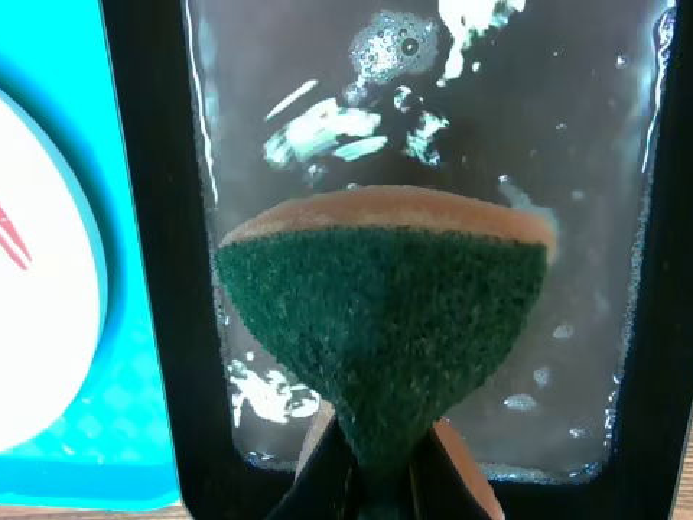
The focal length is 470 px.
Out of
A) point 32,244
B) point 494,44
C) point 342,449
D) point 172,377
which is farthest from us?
point 32,244

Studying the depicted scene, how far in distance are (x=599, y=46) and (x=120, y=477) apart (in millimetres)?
284

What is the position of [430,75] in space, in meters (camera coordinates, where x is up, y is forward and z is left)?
(0.067, 0.168, -0.031)

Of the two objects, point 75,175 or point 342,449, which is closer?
point 342,449

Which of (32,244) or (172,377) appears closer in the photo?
(172,377)

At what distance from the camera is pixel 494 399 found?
0.202 metres

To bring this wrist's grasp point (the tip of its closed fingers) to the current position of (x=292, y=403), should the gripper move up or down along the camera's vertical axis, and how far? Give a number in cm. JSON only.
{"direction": "down", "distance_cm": 3.1}

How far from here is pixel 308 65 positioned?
17.3 centimetres

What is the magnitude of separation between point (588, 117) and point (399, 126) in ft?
0.226

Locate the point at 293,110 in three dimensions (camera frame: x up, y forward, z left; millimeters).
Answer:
(56, 178, 20)

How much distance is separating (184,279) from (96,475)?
0.432 ft

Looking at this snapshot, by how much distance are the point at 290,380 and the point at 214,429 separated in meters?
0.039

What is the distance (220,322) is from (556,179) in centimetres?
15.0

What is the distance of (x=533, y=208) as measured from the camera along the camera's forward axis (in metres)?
0.176

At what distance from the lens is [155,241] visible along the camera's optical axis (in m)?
0.169

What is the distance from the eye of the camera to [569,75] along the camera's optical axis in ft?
0.527

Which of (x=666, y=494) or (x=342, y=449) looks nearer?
(x=342, y=449)

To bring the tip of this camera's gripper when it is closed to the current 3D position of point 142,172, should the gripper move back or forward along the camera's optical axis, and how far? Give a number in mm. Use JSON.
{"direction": "forward", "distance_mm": 66}

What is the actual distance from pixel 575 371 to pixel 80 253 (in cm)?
21.3

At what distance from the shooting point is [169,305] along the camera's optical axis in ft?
0.588

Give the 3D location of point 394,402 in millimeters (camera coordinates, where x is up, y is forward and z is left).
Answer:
(-21, 69, -7)

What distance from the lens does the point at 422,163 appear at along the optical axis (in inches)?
6.97

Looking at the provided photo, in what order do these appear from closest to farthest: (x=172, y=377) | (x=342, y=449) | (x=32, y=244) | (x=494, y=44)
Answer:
(x=342, y=449) → (x=494, y=44) → (x=172, y=377) → (x=32, y=244)

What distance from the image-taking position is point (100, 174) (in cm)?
19.7

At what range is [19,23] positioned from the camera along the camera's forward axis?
0.184m

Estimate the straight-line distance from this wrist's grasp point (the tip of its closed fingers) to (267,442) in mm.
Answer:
144

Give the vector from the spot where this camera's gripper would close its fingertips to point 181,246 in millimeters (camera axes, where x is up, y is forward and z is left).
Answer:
(40, 88, 69)
